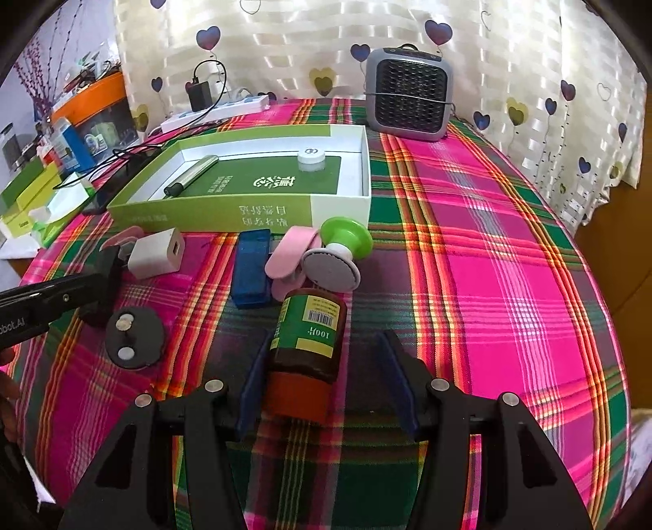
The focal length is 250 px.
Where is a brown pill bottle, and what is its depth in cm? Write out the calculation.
Location: (306, 343)
Edge pixels: (270, 346), (340, 360)
Span in pixels = √((340 - 270)² + (360 - 346)²) = 71 px
Actual span ≈ 3.0 cm
Distance from the camera = focal length × actual span / span in pixels = 250 × 3.0 / 71 = 10.6 cm
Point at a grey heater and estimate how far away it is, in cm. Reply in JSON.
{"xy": [408, 83], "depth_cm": 23.7}
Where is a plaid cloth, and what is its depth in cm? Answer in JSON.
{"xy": [481, 282], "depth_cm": 14.6}
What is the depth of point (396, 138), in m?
0.29
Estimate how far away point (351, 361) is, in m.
0.12
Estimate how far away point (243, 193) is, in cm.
21.4
